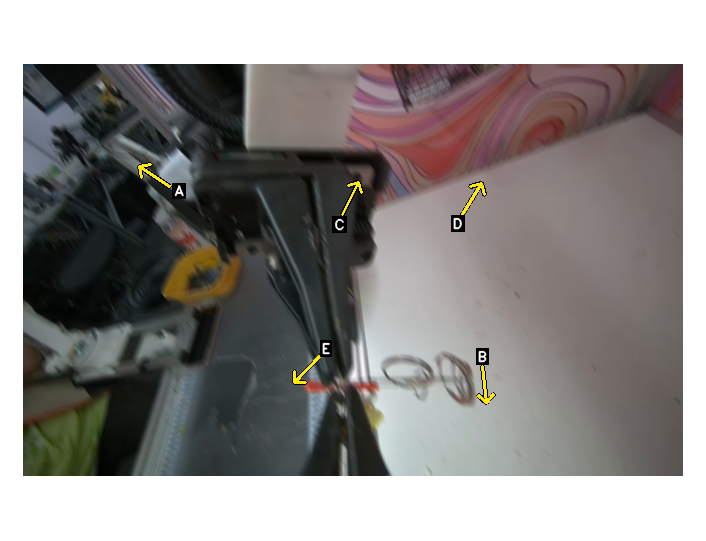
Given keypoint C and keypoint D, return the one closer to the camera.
keypoint C
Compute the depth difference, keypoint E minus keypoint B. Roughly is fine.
13 cm
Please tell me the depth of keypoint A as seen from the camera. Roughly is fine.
96 cm
